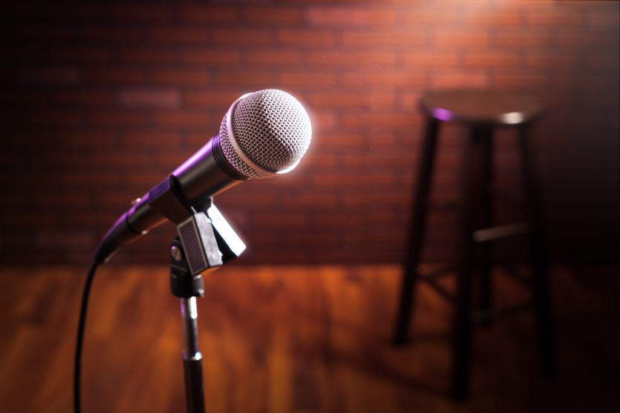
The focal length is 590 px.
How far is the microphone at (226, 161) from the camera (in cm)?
77.3
